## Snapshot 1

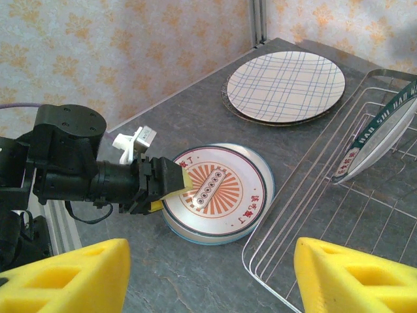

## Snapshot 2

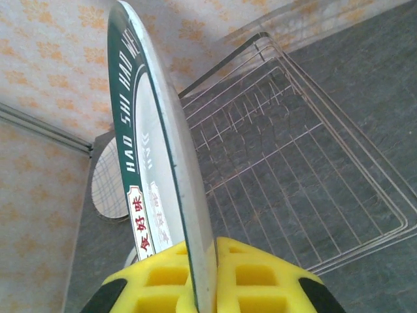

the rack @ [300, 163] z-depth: 0.457m
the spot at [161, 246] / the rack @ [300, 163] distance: 0.342m
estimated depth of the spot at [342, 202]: 0.400m
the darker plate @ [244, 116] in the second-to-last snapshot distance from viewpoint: 0.538m
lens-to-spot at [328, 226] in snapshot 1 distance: 0.387m
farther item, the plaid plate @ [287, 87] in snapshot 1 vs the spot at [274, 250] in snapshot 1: The plaid plate @ [287, 87] in snapshot 1
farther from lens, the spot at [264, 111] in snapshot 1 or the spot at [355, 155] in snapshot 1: The spot at [264, 111] in snapshot 1
